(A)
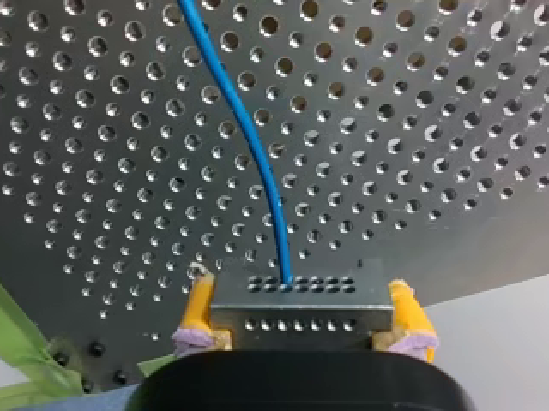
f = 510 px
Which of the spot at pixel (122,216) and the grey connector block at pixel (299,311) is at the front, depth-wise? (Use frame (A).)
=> grey connector block at pixel (299,311)
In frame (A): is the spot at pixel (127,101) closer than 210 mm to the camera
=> no
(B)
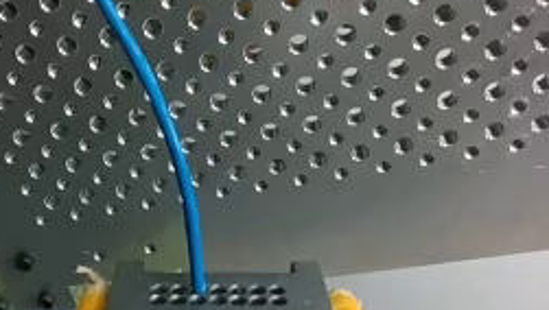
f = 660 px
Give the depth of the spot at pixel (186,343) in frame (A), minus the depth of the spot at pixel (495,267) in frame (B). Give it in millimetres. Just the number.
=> -245
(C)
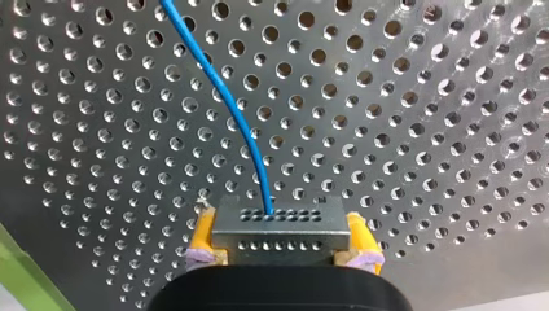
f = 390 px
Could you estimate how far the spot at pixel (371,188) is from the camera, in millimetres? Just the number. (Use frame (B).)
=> 330
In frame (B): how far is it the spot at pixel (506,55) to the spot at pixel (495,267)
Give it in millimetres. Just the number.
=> 122
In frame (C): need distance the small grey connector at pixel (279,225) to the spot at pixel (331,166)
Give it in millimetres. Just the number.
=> 133
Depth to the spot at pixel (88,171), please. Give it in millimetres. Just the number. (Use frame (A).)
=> 288
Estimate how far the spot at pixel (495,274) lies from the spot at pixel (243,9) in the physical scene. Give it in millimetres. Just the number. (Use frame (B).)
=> 197
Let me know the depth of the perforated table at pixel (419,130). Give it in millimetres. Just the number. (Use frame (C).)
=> 228
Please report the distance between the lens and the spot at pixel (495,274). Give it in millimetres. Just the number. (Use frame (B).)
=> 362
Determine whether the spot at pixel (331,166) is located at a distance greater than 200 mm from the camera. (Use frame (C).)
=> yes
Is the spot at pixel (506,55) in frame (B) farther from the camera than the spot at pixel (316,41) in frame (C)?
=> yes
